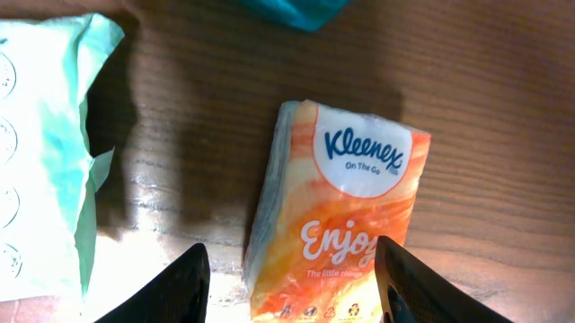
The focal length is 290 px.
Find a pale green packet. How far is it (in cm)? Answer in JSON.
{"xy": [45, 153], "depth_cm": 7.4}
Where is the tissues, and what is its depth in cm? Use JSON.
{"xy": [346, 223], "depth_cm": 9.1}
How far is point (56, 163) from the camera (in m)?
0.076
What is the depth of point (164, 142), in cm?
10.6
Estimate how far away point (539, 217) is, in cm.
15.3
